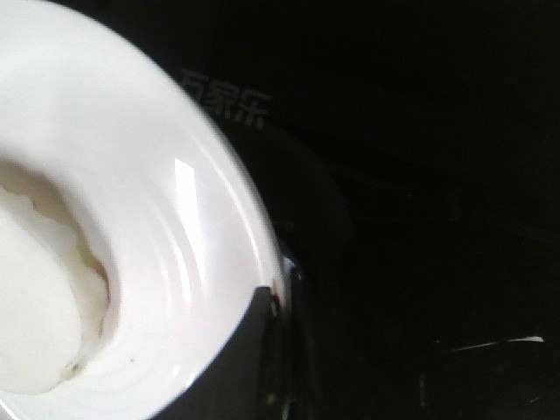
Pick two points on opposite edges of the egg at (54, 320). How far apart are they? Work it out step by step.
Actual size ≈ 6.4 cm
Opposite edges: (54, 204), (54, 387)
Apparent size = 387 − 204 = 183 px
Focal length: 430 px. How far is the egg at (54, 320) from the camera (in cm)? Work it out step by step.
Depth = focal length × actual size ÷ apparent size = 430 × 6.4 ÷ 183 = 15.0 cm
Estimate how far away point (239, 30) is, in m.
0.19
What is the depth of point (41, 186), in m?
0.14
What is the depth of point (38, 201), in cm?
13.8
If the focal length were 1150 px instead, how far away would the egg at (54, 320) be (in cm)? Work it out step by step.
Depth = focal length × actual size ÷ apparent size = 1150 × 6.4 ÷ 183 = 40.2 cm
